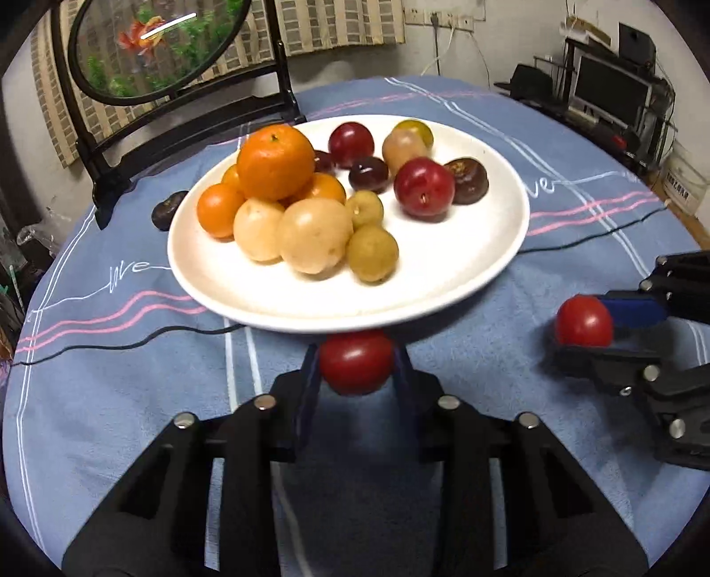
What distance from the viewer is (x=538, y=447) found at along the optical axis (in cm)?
5.1

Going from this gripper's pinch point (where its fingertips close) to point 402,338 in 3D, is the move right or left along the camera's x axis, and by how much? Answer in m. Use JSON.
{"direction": "right", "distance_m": 0.024}

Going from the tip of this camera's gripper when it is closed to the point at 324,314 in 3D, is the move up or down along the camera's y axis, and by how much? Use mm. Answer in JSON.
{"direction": "up", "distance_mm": 19}

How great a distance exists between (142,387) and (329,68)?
3.562 feet

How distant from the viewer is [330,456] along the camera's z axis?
0.098 metres

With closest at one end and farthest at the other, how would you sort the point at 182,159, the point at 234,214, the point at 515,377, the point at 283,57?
the point at 515,377, the point at 234,214, the point at 283,57, the point at 182,159

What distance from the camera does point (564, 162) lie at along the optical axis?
0.222 meters

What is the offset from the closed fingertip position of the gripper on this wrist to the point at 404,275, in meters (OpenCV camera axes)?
(0.027, -0.038, 0.017)

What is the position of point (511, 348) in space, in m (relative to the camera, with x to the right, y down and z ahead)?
(0.079, 0.034, 0.118)

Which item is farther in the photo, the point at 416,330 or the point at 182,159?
the point at 182,159

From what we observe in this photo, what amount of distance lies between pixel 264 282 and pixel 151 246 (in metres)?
0.149

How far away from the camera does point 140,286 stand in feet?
0.517

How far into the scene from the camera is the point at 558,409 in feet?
0.307

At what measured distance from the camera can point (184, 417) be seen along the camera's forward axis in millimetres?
64

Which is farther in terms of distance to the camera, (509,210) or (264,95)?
(264,95)

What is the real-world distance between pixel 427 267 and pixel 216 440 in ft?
0.429

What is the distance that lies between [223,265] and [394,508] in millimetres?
163

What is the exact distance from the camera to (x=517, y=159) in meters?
0.226

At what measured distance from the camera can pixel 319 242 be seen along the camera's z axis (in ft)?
0.423

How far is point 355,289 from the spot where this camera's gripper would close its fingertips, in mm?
34

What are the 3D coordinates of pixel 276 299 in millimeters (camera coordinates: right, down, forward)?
(-42, 10, 141)

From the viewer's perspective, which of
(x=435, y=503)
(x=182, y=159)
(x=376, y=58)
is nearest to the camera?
(x=435, y=503)

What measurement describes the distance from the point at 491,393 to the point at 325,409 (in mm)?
77

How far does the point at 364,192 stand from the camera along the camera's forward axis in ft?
0.512

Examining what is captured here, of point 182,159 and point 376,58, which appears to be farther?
point 376,58

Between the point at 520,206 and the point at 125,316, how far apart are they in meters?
0.280

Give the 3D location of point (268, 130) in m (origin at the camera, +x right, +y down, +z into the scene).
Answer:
(-0.046, -0.081, 0.125)
